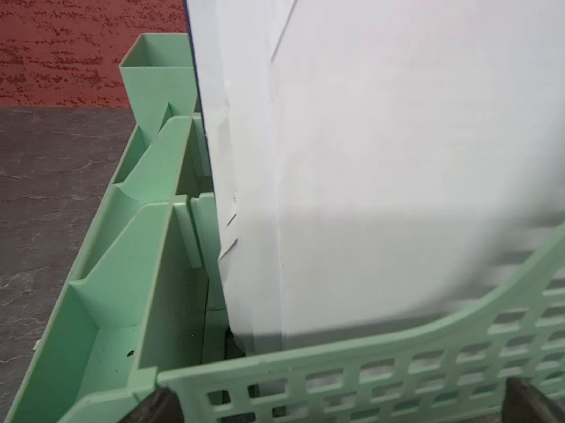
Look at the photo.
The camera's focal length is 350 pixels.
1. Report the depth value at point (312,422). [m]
0.15 m
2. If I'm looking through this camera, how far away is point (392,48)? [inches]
4 in
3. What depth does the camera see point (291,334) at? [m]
0.16 m
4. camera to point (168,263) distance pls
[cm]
16 cm
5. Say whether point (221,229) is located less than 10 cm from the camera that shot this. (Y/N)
N
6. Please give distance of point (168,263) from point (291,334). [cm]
6 cm
